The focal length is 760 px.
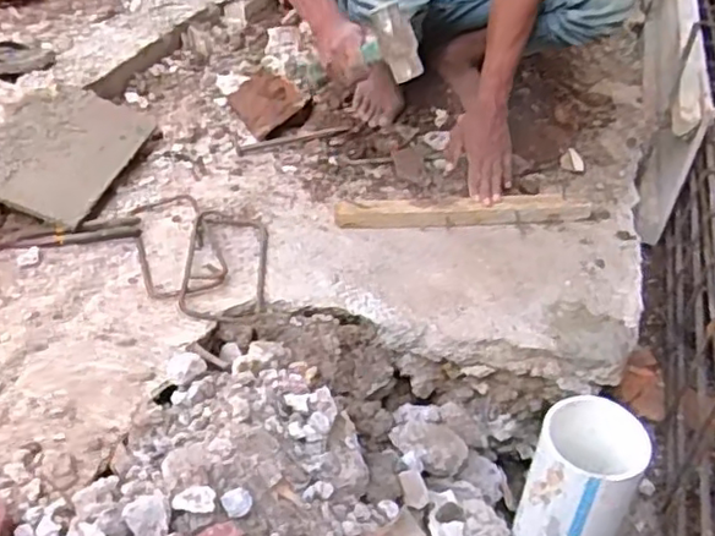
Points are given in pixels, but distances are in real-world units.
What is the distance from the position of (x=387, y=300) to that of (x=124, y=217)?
44.4 cm

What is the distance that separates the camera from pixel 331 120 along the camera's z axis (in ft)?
4.756

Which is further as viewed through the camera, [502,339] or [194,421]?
[502,339]

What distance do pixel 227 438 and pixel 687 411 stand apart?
2.284 ft

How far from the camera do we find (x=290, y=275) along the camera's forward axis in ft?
3.654

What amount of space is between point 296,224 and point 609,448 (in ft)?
1.963

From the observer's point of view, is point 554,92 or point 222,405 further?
point 554,92

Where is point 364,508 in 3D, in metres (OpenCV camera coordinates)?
(0.008, 0.280, 0.887)

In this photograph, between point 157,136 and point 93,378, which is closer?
point 93,378

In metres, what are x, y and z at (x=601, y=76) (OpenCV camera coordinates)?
(0.563, -0.443, 1.787)

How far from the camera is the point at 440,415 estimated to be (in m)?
1.085

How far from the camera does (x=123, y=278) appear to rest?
1.078 m

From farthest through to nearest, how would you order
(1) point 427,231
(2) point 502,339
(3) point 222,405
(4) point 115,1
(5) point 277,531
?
(4) point 115,1 > (1) point 427,231 > (2) point 502,339 > (3) point 222,405 > (5) point 277,531

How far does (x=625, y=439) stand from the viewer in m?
0.825

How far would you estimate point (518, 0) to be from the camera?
1252 millimetres

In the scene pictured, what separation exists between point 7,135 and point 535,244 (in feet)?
2.854

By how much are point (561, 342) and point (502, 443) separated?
18.2 cm

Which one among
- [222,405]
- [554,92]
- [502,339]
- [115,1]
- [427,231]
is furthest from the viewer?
[115,1]

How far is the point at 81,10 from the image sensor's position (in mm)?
1747

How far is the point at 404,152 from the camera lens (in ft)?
4.560

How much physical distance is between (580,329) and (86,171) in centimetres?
79.8

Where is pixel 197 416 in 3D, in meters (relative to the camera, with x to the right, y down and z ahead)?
(-0.186, 0.173, 0.876)

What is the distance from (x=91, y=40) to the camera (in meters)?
1.597
